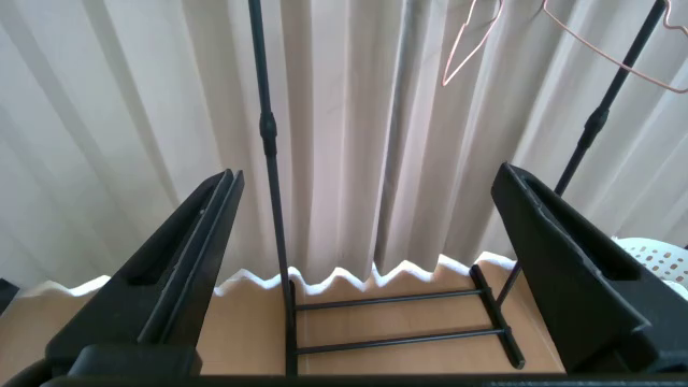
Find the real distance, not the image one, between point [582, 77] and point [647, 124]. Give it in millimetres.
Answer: That's roughly 281 millimetres.
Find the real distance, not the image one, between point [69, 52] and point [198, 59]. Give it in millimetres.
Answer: That's roughly 264 millimetres.
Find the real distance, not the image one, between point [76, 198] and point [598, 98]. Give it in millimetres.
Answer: That's roughly 1528 millimetres.
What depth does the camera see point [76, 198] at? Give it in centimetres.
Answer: Roughly 102.7 centimetres from the viewpoint.
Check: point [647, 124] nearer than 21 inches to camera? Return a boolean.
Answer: false
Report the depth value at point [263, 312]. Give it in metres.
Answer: I'd say 1.281 metres.
